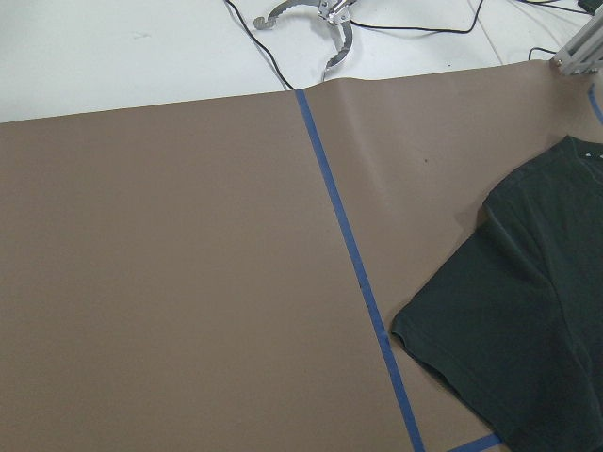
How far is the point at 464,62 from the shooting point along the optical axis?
71.5cm

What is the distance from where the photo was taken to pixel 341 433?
373 millimetres

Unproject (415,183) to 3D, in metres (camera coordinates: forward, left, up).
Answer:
(0.483, -0.126, 0.050)

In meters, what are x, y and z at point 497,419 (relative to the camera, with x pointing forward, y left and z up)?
(0.402, -0.179, -0.176)

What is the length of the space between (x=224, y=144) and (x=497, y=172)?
314 millimetres

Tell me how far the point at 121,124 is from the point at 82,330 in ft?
0.666

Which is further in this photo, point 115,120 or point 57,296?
point 115,120

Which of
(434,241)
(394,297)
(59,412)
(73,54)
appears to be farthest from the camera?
(73,54)

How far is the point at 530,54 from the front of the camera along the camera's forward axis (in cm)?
75.1

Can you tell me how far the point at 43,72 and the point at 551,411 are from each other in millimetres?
696

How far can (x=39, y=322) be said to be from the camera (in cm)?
36.0

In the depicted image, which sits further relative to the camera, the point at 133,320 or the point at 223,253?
the point at 223,253

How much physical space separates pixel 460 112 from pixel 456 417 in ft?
1.131

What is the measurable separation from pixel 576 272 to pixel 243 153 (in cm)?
38.2

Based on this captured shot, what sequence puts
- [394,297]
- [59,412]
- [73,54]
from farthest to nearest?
[73,54], [394,297], [59,412]

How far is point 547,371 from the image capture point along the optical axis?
1.400 ft

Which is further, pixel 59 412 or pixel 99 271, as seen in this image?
pixel 99 271

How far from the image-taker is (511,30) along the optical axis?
2.508ft

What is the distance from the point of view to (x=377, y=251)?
443 mm

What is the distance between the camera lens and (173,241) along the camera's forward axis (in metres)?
0.407

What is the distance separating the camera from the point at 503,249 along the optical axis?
466 millimetres

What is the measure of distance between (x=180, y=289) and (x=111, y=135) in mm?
172

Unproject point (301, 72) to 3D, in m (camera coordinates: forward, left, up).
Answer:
(0.641, 0.000, 0.229)
